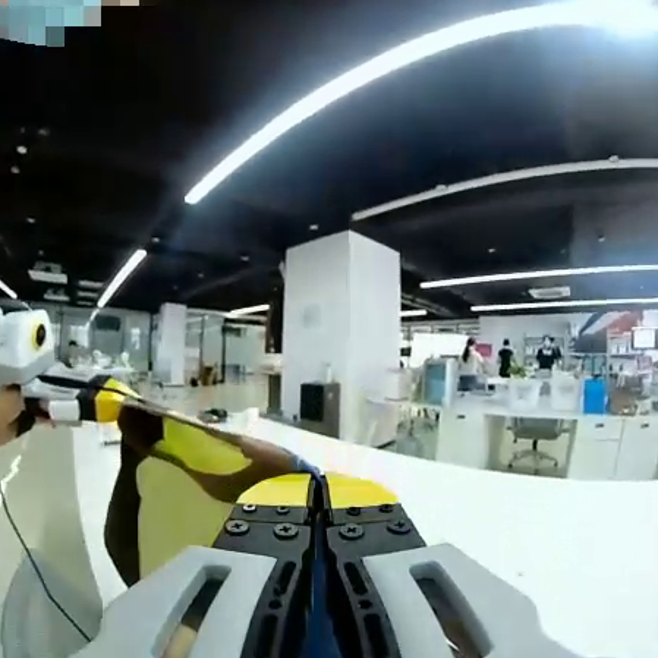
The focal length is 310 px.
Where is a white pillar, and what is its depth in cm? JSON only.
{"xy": [343, 277], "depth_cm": 326.3}
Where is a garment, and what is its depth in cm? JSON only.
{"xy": [506, 352], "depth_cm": 573.8}
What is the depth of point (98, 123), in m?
1.59
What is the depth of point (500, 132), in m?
1.74
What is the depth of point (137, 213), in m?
3.08
